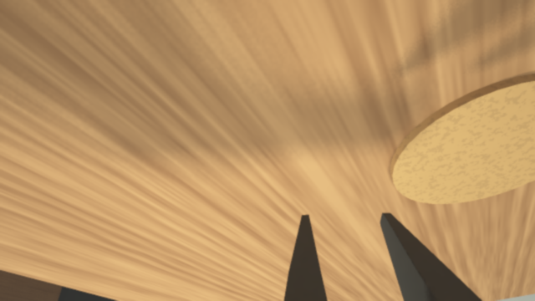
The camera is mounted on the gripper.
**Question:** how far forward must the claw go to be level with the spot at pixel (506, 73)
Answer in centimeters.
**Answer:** 4.2 cm

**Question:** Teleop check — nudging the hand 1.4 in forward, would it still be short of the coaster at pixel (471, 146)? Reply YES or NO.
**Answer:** YES

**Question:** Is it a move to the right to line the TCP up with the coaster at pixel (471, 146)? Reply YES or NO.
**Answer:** YES

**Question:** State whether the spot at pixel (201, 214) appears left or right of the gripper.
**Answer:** Left

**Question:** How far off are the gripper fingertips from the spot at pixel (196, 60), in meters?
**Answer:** 0.073 m

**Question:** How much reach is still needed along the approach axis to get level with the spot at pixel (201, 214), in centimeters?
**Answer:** 6.3 cm

